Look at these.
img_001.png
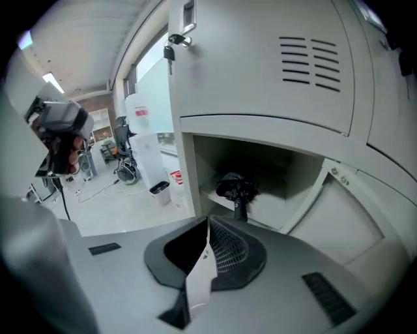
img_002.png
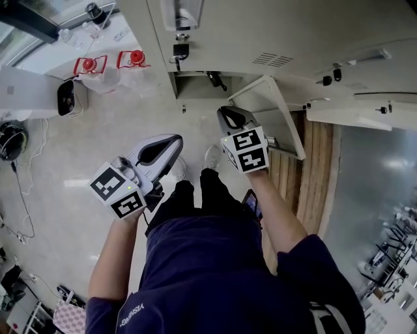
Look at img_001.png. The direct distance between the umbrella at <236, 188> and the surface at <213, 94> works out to 22.6 cm.
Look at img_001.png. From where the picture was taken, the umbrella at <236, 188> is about 26.2 cm away.
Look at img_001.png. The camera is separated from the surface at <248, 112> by 10.4 cm.
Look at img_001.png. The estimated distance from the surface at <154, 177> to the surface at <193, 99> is 121.8 cm.
